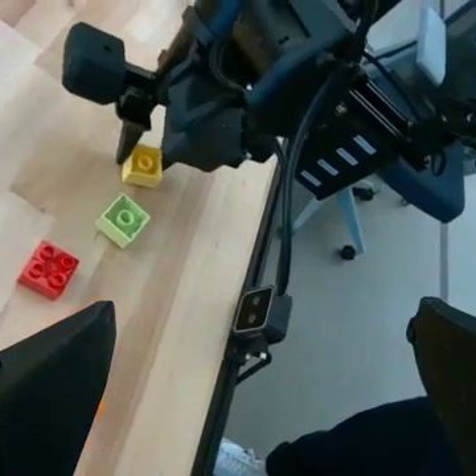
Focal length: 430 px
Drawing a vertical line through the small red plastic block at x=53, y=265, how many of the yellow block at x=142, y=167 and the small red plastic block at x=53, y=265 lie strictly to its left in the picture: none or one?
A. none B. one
A
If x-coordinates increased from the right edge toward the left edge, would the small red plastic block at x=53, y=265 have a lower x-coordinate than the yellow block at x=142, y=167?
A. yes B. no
B
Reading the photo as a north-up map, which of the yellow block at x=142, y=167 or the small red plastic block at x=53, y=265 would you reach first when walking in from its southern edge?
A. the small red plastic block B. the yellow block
A
